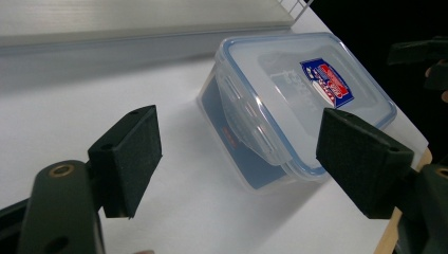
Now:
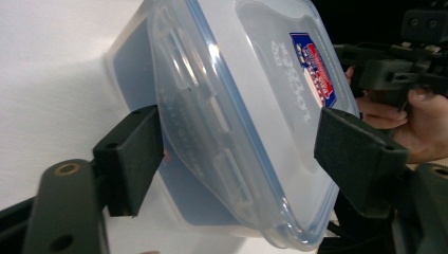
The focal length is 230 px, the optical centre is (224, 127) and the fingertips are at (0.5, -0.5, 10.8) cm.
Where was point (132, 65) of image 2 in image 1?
[211, 98]
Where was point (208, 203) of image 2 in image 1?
[261, 165]
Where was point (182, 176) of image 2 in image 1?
[243, 151]
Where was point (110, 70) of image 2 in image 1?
[200, 104]
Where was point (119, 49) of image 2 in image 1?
[203, 93]
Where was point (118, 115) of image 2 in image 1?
[206, 127]
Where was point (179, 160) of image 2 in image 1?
[241, 142]
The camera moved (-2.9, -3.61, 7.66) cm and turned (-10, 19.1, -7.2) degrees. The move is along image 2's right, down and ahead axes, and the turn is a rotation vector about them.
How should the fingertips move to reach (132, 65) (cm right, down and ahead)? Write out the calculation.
Match in image 1: (211, 98)
Lens distortion: small
Corrected for the turn = (211, 98) rotated by (10, -19.1, 7.2) degrees = (134, 45)
Disparity in y = 45 - 65 = -20 px
Pixels from centre = 45 - 127 = -82 px
Depth = (focal length * move down - pixels from centre * move ahead) / disparity = (230 * (-3.61) - (-82) * 7.66) / (-20) = (-830.3 - (-628.12)) / (-20) = -202.18 / (-20) = 10.1 cm
Right of the camera = (x - centre x) * depth / focal length = (132 - 224) * 10.1 / 230 = -4.0 cm
Down from the camera = (y - centre y) * depth / focal length = (65 - 127) * 10.1 / 230 = -2.7 cm
From the fingertips = (right, down, depth) - fingertips = (-4.0, -2.7, 10.1) - (0.5, -0.5, 10.8) = (-4.5, -2.2, -0.7) cm
Between the fingers? no
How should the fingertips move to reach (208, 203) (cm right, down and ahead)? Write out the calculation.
Match in image 1: (261, 165)
Lens distortion: small
Corrected for the turn = (261, 165) rotated by (10, -19.1, 7.2) degrees = (181, 124)
Disparity in y = 124 - 203 = -79 px
Pixels from centre = 124 - 127 = -3 px
Depth = (focal length * move down - pixels from centre * move ahead) / disparity = (230 * (-3.61) - (-3) * 7.66) / (-79) = (-830.3 - (-22.98)) / (-79) = -807.32 / (-79) = 10.2 cm
Right of the camera = (x - centre x) * depth / focal length = (208 - 224) * 10.2 / 230 = -0.7 cm
Down from the camera = (y - centre y) * depth / focal length = (203 - 127) * 10.2 / 230 = 3.4 cm
From the fingertips = (right, down, depth) - fingertips = (-0.7, 3.4, 10.2) - (0.5, -0.5, 10.8) = (-1.2, 3.9, -0.6) cm
Between the fingers? no
